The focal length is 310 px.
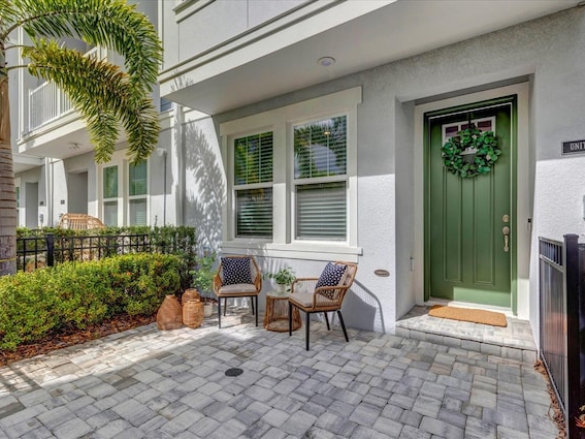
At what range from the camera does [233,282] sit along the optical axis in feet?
15.2

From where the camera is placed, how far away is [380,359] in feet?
10.8

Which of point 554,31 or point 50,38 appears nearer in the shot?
point 554,31

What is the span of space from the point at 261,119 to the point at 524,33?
3.47m

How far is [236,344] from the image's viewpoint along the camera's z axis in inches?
148

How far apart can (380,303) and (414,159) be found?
2127 mm

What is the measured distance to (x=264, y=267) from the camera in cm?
507

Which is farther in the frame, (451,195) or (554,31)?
(451,195)

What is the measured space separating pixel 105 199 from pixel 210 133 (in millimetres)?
4178

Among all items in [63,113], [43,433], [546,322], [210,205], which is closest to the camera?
[43,433]

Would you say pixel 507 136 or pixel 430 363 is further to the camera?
pixel 507 136

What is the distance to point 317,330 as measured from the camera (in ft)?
13.8

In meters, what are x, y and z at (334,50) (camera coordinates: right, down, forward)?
(0.48, -1.93, 3.53)

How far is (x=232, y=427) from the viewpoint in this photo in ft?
7.38

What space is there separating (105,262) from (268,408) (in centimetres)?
331

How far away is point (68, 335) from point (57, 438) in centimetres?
221

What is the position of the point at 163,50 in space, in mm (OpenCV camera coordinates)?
(-1976, -2592, 4753)

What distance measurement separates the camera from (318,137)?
4667mm

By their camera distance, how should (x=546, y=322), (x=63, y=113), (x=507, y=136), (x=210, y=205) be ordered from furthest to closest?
1. (x=63, y=113)
2. (x=210, y=205)
3. (x=507, y=136)
4. (x=546, y=322)

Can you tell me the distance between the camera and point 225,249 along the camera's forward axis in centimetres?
558

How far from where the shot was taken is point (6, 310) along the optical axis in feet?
11.1

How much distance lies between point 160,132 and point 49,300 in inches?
155

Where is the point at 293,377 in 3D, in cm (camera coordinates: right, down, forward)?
(1, 150, 295)
